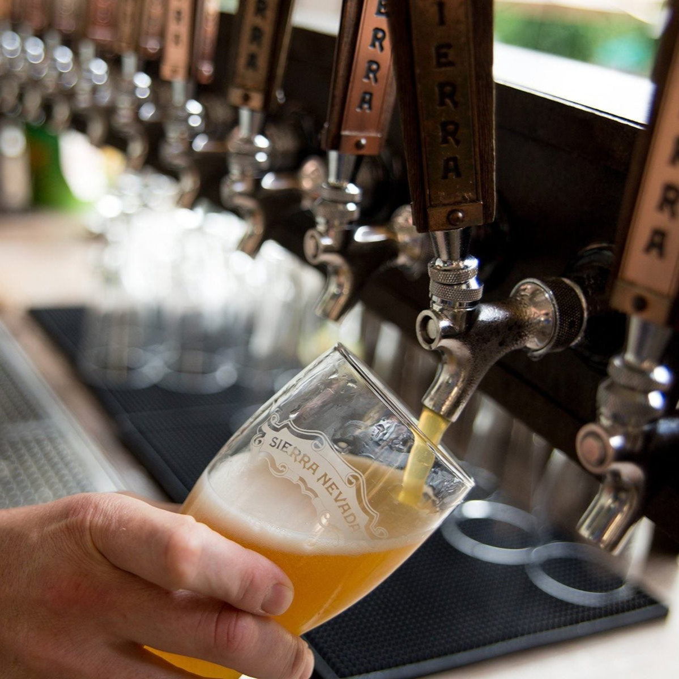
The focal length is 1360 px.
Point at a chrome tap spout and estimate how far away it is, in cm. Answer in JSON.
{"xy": [496, 336], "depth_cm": 55.9}
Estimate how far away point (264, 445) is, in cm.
56.8
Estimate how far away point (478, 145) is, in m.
0.510
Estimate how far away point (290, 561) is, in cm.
55.6
